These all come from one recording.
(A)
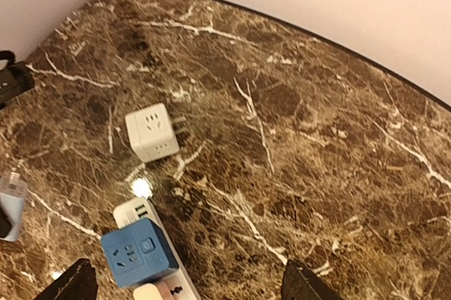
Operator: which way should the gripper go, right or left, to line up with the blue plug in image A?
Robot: left
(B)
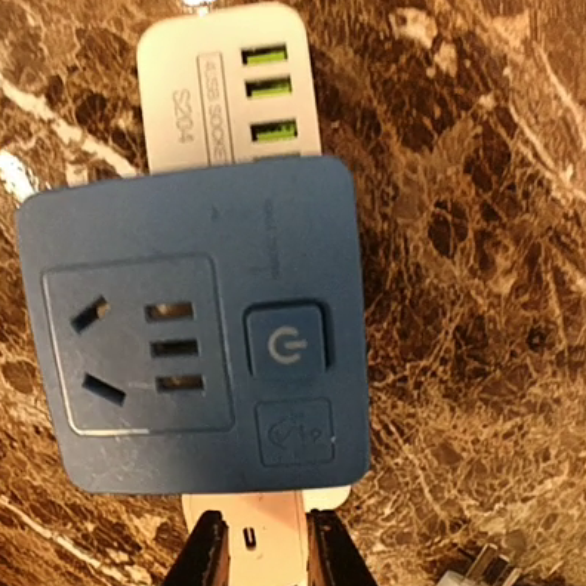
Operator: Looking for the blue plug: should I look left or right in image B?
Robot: left
